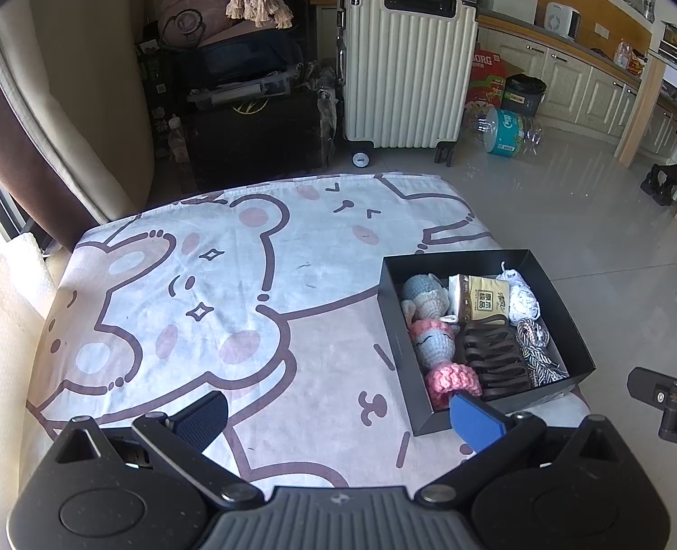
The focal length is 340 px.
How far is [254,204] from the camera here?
531 mm

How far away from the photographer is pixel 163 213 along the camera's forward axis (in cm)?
52.5

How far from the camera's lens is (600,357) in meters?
0.540

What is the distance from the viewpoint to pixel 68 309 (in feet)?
1.314

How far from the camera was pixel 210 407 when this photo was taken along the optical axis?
0.111 m

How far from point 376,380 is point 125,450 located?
0.281 meters

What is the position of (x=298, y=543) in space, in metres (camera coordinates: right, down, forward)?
(-0.007, 0.044, 0.042)

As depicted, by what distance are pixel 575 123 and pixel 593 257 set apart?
1213mm

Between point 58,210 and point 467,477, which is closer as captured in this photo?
point 467,477

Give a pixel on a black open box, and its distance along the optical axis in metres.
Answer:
(552, 308), 0.338 metres

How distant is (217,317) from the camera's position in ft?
1.261

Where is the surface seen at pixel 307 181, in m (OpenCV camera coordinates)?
(-0.052, -0.161, 0.562)

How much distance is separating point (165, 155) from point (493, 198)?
97.8 centimetres

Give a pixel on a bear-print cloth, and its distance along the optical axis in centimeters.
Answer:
(213, 303), 40.0 centimeters

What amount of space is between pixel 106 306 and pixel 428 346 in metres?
0.428

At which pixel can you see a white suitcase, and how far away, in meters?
(408,68), 0.756 meters

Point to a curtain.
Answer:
(23,120)

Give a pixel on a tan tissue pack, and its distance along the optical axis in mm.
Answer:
[480,298], 351 mm

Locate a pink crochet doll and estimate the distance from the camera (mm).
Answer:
(435, 343), 302 mm

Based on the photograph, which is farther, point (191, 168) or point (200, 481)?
point (191, 168)

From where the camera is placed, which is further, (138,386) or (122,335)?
(122,335)

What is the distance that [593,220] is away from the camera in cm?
86.7

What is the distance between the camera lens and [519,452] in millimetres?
68
